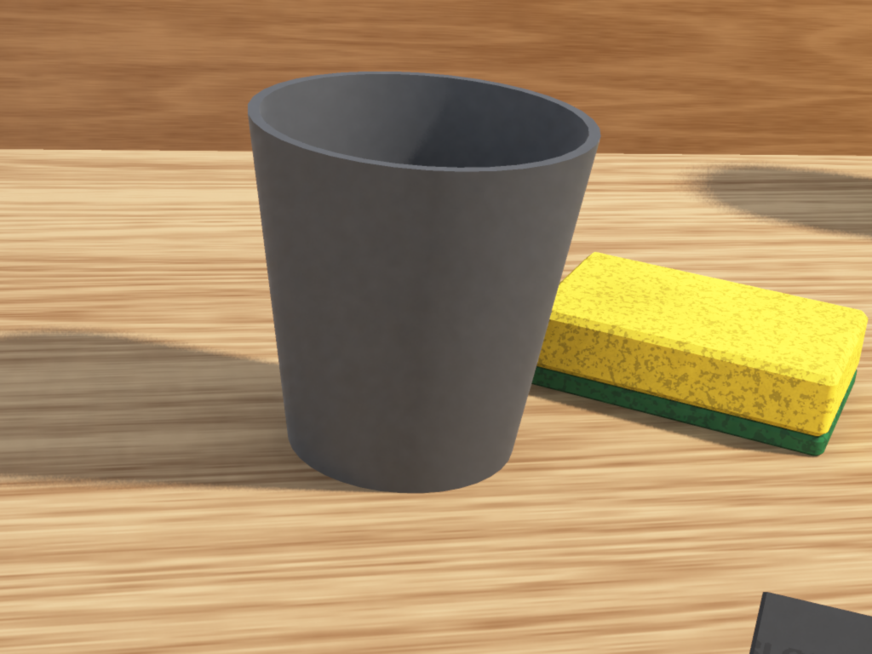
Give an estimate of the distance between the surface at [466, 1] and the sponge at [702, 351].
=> The distance of the surface at [466, 1] from the sponge at [702, 351] is about 53 centimetres.
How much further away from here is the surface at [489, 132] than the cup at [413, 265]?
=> The distance from the camera to the surface at [489, 132] minus the distance to the cup at [413, 265] comes out to 7 centimetres.
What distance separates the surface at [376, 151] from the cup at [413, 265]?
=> The surface at [376, 151] and the cup at [413, 265] are 8 centimetres apart.
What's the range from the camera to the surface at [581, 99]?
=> The picture puts the surface at [581, 99] at a depth of 97 centimetres.
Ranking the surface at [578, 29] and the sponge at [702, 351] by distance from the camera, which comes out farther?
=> Between the surface at [578, 29] and the sponge at [702, 351], the object deeper in the scene is the surface at [578, 29].
